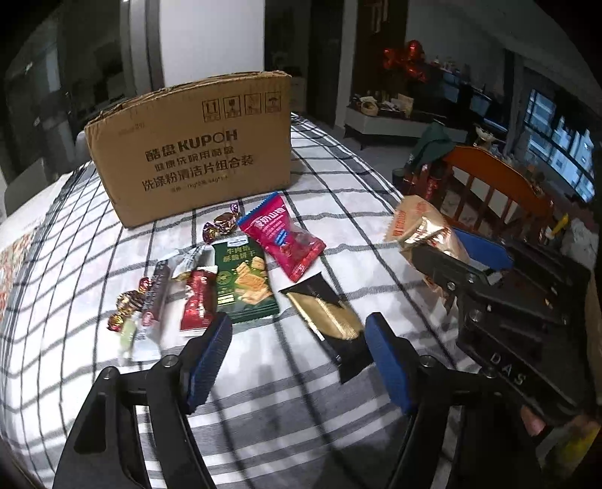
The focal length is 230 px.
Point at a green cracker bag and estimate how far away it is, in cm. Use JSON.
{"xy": [245, 296], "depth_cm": 18.3}
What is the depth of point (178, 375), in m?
0.067
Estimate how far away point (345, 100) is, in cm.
213.6
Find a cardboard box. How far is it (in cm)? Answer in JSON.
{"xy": [180, 148], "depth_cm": 20.3}
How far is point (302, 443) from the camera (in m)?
0.117
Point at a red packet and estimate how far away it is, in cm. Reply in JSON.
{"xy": [293, 246], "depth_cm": 20.6}
